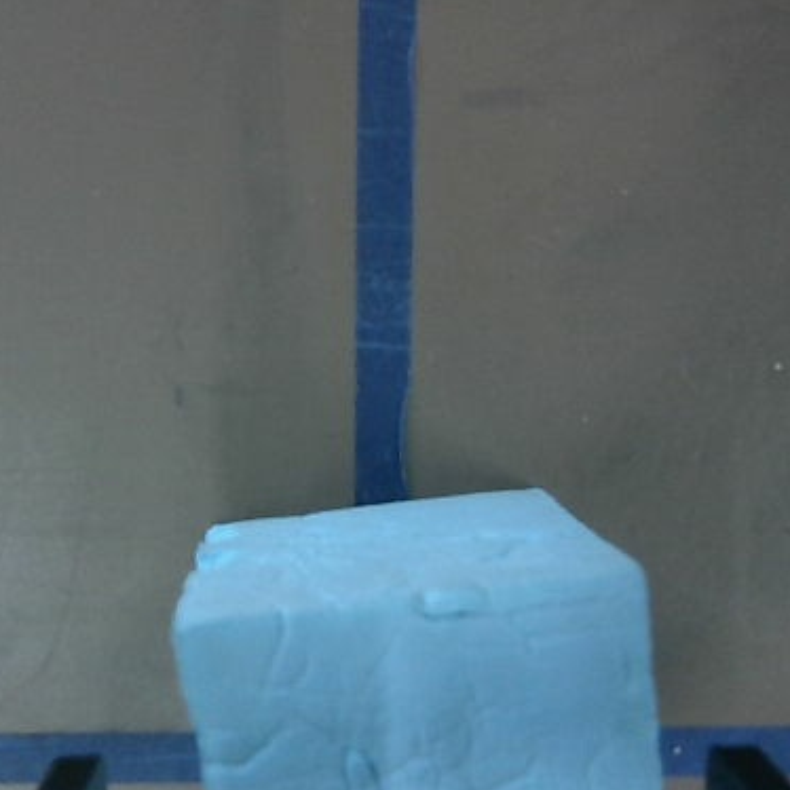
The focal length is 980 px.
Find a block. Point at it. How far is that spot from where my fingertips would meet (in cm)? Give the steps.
Where the fingertips would meet: pixel (399, 772), depth ≈ 16.0 cm
Block: pixel (419, 693), depth ≈ 12.2 cm
Forward = object depth - fingertip depth = 12.2 - 16.0 = -3.8 cm
Right of the fingertips ≈ 0.0 cm
Down from the fingertips ≈ -2.4 cm
Distance = √(forward² + right² + down²) = √((-3.8)² + 0.0² + (-2.4)²) = 4.5 cm
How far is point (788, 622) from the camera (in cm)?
18.3
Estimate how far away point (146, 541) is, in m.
0.179
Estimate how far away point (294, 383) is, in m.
0.176
